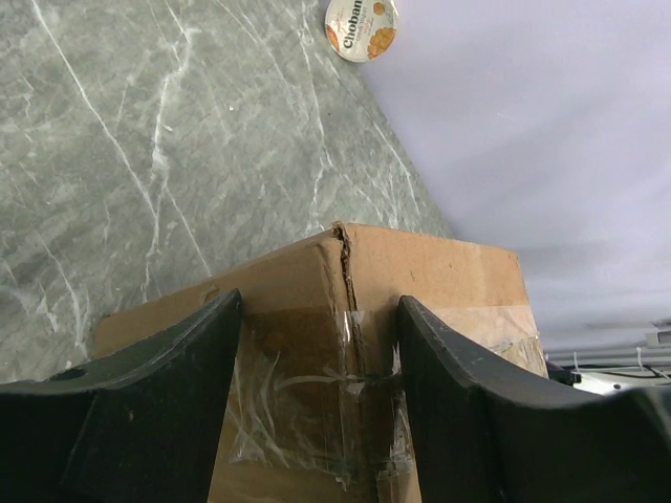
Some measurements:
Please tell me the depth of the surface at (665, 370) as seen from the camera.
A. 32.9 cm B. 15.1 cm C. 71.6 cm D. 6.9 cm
C. 71.6 cm
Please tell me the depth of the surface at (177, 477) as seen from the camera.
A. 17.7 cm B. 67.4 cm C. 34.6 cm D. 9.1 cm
D. 9.1 cm
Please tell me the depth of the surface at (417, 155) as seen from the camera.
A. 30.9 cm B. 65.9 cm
B. 65.9 cm
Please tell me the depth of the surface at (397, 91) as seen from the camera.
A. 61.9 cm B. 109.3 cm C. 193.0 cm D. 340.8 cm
A. 61.9 cm
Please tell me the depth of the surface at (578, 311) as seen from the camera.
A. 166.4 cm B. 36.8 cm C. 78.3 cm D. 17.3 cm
C. 78.3 cm
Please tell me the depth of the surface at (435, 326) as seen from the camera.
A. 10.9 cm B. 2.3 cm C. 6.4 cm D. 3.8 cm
A. 10.9 cm
